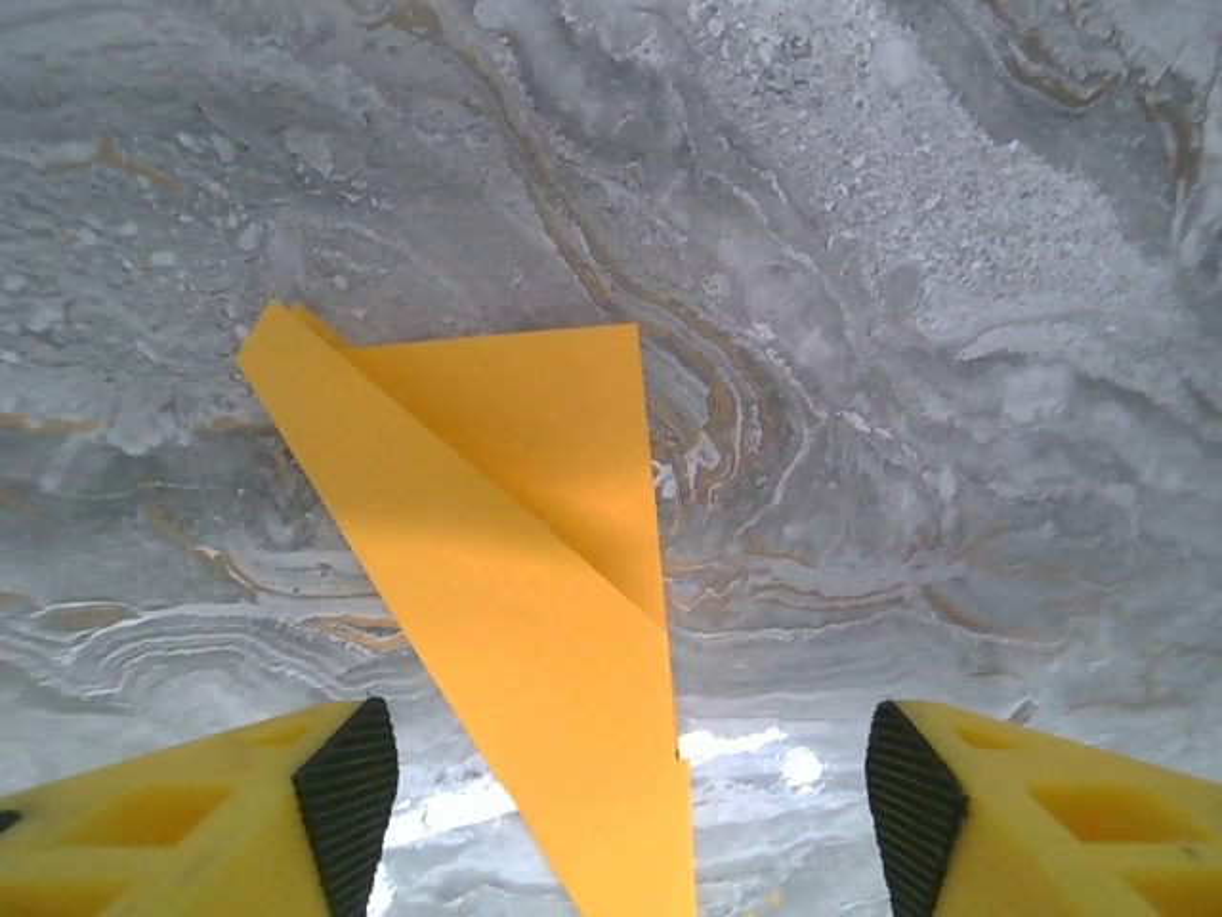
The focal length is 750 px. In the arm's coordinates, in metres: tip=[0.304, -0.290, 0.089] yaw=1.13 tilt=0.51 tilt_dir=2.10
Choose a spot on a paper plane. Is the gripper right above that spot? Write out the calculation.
Paper plane: at (516, 574)
Where the gripper would land: (535, 619)
Offset right in the image ≈ -0.003 m
Offset up in the image ≈ 0.009 m
Image right, in the arm's axes = (cos(yaw), sin(yaw)) = (cos(1.13), sin(1.13)) = (0.427, 0.904)
Image up, in the arm's axes = (-sin(yaw), cos(yaw)) = (-0.904, 0.427)
Move = offset right * image right + offset up * image up = -0.003 * (0.427, 0.904) + 0.009 * (-0.904, 0.427) = (-0.009, 0.001) m
Target = tip + move = (0.304, -0.290) + (-0.009, 0.001) = (0.295, -0.289) m
Length of the move = sqrt((-0.009)^2 + 0.001^2) = 0.009 m
Lined up (within 0.02 m)? 0.009 < 0.02, so yes
